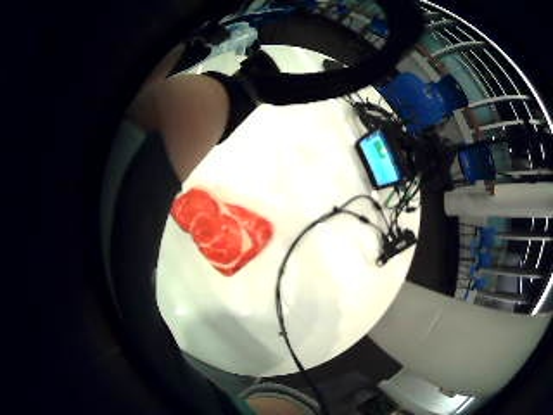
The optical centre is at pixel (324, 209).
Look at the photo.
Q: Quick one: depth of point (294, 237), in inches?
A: 9.6 in from the camera.
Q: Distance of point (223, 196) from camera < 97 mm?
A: no
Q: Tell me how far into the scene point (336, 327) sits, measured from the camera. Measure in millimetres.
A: 270 mm from the camera.
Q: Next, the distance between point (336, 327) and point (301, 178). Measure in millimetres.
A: Best guess: 357 mm.
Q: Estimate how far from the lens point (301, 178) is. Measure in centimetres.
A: 25.5 cm, roughly.
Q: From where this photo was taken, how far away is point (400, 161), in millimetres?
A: It's about 248 mm away.
